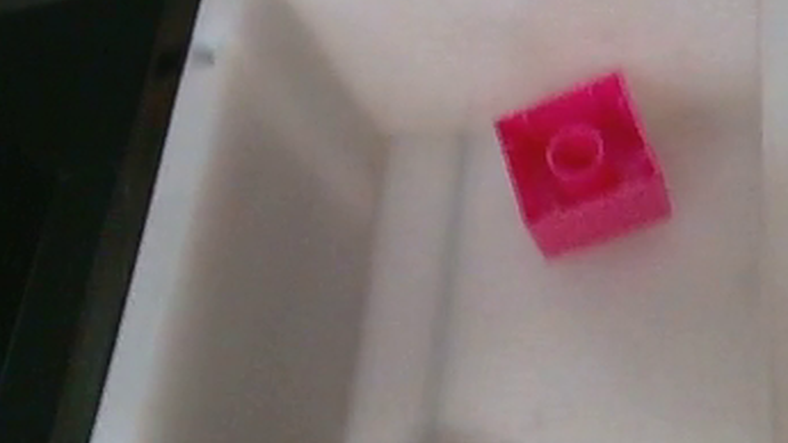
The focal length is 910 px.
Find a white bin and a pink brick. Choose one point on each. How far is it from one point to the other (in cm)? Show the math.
White bin: at (626, 412), depth ~ 20.2 cm
Pink brick: at (585, 172), depth ~ 20.4 cm
Gap in the image plane ~ 5.5 cm
Depth gap = 20.4 - 20.2 = 0.2 cm
Straight-line distance = sqrt(gap in the image plane**2 + depth gap**2) = sqrt(5.5**2 + 0.2**2) = 5.5 cm
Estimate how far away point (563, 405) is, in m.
0.208
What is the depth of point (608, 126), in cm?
20.7
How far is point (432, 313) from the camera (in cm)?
22.9
